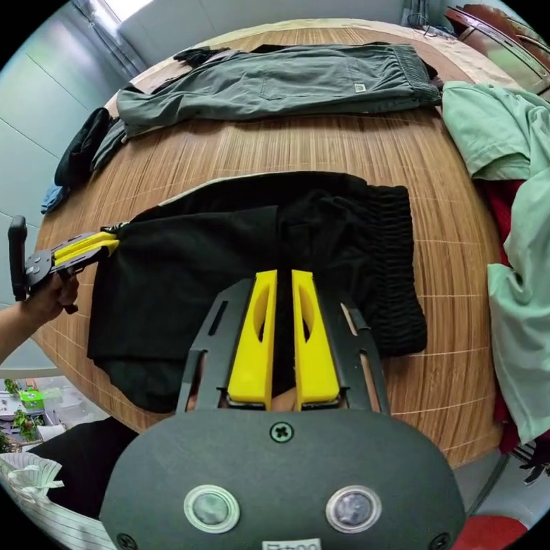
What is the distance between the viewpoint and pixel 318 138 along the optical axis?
0.240 metres

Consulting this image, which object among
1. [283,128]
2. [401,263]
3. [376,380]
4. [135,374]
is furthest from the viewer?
[283,128]

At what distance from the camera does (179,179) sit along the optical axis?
27.8cm

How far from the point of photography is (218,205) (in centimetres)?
22.1

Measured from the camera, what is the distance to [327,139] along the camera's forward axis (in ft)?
0.775

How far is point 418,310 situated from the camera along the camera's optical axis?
0.474 ft

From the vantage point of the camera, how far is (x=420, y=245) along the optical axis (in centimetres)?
18.2

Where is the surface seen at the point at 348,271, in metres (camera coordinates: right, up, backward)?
(0.061, 0.003, -0.157)

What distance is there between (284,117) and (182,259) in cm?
26.7

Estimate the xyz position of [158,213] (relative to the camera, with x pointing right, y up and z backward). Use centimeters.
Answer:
(-16.2, 8.5, -23.9)

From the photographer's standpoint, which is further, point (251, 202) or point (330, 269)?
point (251, 202)

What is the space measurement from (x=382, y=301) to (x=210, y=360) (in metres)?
0.144

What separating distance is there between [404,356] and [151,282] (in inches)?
12.11

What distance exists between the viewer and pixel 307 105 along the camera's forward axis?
0.232 m

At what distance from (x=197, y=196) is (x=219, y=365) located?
0.217 metres

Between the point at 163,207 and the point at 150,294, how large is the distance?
117 mm

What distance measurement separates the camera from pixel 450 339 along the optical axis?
0.152 m

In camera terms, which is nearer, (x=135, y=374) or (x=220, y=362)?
(x=220, y=362)

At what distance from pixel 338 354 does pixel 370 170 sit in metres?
0.239

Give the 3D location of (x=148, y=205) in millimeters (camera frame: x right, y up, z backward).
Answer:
(-213, 118, -282)

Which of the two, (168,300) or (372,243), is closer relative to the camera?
(372,243)

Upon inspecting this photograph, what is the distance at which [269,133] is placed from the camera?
260 mm

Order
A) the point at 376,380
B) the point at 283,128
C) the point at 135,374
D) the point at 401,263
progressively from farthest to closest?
1. the point at 283,128
2. the point at 135,374
3. the point at 401,263
4. the point at 376,380
